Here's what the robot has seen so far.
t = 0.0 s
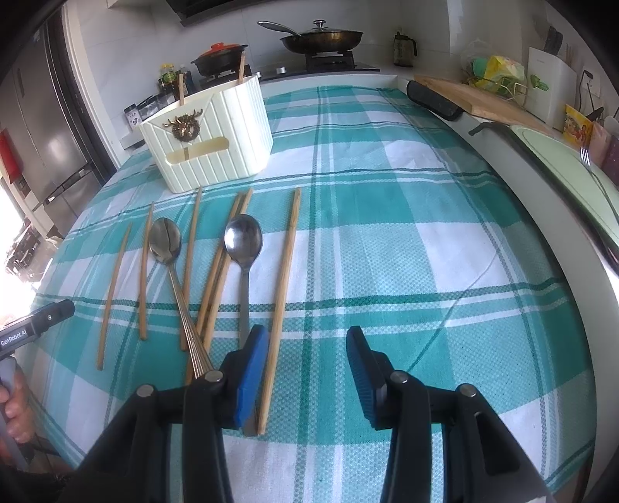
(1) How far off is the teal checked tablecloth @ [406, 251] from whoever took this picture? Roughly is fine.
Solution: 184 mm
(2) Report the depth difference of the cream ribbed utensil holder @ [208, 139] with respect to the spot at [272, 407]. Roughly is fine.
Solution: 115 mm
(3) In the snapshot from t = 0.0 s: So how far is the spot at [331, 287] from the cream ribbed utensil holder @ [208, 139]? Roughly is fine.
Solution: 230 mm
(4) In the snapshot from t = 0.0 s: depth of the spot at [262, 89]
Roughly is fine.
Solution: 556 mm
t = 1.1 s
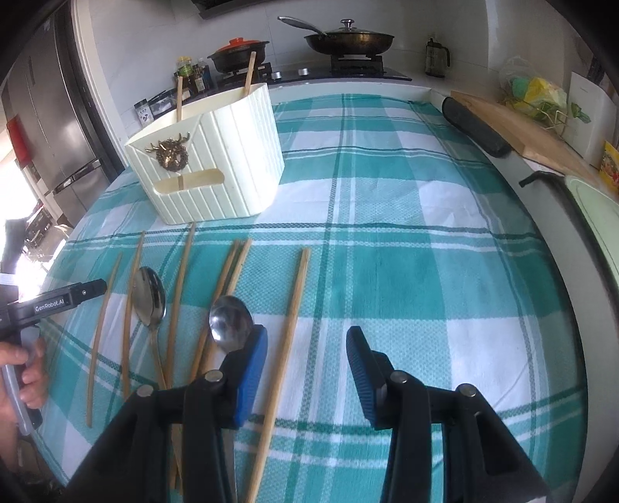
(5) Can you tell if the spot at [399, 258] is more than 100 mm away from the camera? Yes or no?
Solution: Yes
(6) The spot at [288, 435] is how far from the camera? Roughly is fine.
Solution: 122 mm
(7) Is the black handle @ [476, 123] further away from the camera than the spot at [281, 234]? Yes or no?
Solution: Yes
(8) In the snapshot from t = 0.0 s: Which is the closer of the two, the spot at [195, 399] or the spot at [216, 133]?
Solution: The spot at [195, 399]
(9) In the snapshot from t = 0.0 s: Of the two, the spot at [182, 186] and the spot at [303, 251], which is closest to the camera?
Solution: The spot at [303, 251]
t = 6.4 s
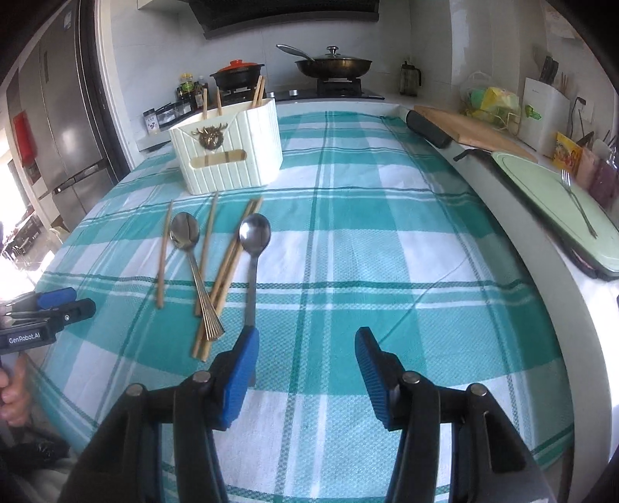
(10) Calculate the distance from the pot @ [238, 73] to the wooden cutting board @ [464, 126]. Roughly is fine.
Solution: 879 mm
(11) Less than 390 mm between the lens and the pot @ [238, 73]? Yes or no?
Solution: No
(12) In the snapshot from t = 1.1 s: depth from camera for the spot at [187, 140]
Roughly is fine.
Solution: 174 mm
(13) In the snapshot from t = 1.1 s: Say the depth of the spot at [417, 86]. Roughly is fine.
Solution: 437 mm
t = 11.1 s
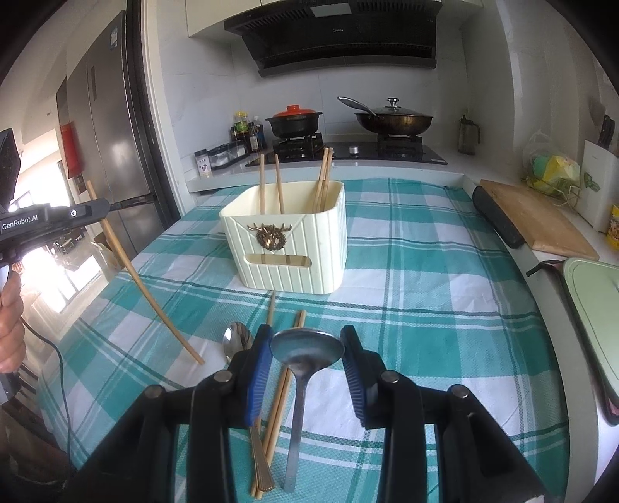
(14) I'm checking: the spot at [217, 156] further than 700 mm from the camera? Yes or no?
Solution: Yes
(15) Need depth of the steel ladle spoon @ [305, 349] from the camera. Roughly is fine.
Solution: 111 mm
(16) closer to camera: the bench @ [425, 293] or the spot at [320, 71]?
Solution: The bench @ [425, 293]
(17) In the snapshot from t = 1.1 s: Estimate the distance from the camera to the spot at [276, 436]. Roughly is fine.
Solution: 122 mm
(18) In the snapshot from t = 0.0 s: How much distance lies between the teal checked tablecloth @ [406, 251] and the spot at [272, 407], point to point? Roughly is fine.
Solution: 154 mm
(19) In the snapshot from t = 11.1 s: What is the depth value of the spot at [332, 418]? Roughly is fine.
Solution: 195 mm
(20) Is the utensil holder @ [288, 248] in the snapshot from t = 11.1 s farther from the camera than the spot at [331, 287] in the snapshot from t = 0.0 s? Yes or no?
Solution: Yes
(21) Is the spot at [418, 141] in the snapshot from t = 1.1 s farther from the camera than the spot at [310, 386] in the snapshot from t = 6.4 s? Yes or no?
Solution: Yes
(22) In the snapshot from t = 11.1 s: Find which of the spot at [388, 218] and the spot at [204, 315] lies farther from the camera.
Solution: The spot at [388, 218]
